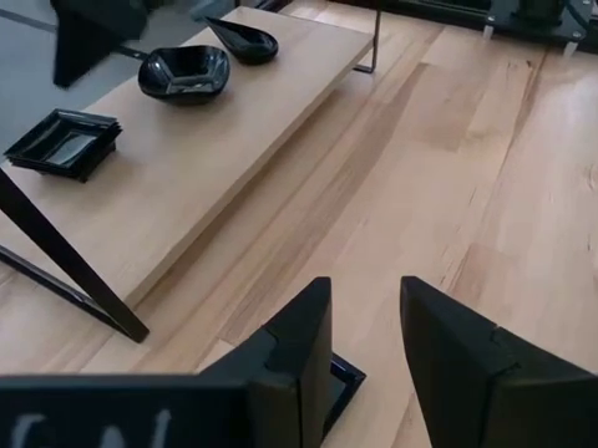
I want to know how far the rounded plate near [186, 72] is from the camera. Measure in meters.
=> Close to 0.40 meters.
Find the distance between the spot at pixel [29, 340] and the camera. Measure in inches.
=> Roughly 12 inches.
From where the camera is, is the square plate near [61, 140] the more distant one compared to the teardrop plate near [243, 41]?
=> No.
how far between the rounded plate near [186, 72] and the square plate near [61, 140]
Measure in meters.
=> Around 0.13 meters, point to point.
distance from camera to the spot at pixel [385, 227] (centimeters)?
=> 34 centimeters, roughly.
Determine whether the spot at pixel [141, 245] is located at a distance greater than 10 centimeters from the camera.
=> Yes.
